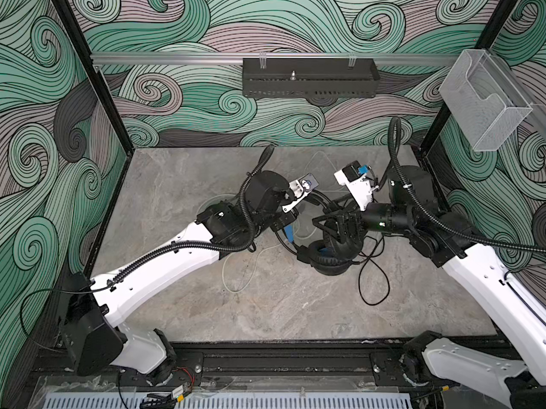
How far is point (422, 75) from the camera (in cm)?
105.1
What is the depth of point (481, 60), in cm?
93.4
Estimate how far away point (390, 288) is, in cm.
88.2
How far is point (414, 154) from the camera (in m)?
1.243
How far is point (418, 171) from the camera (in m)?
0.534
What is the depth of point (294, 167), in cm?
119.5
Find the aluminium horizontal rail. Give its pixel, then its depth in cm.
(397, 57), 98.1 cm
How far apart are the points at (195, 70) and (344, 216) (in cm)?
72.1
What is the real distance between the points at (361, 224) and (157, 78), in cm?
82.9
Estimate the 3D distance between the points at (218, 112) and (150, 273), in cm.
81.8
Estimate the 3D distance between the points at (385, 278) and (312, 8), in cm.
80.4
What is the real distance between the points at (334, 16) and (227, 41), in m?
0.329
